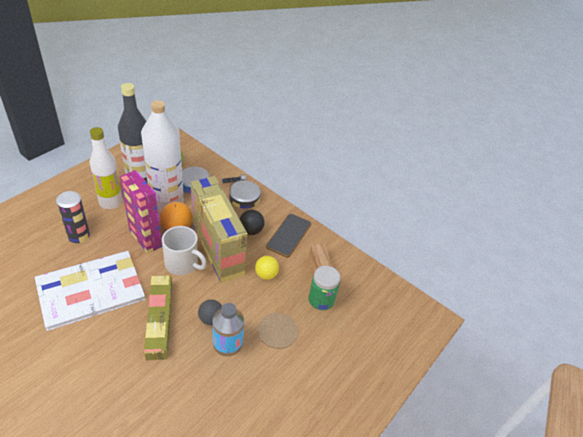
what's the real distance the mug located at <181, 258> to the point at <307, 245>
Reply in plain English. About 33.2 centimeters.
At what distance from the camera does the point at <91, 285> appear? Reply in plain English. I'd say 118.5 centimeters.
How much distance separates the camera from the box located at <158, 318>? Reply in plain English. The box located at <158, 318> sits about 111.8 centimeters away.
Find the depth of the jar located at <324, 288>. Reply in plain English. The camera is 115.6 centimeters from the jar located at <324, 288>.
